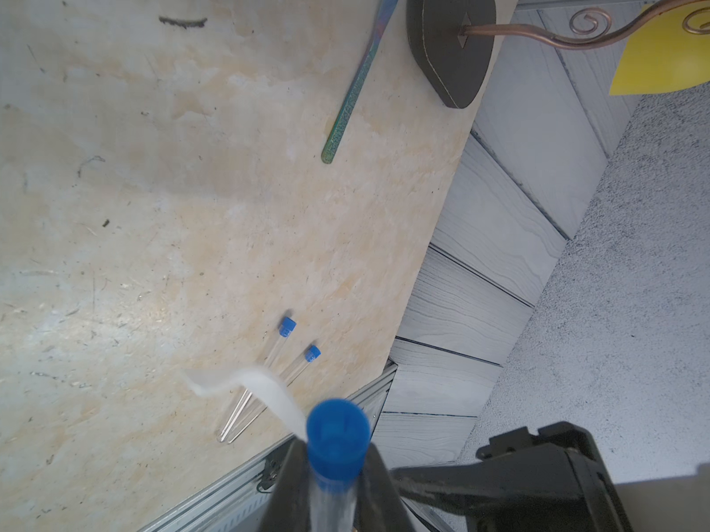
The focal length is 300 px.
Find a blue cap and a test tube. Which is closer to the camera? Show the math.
Blue cap: pixel (330, 444), depth ≈ 7.0 cm
Test tube: pixel (274, 346), depth ≈ 37.0 cm
Depths: 7.0 < 37.0
Closer to the camera: blue cap
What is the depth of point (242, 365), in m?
0.341
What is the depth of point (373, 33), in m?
0.284
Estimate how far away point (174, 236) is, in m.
0.226
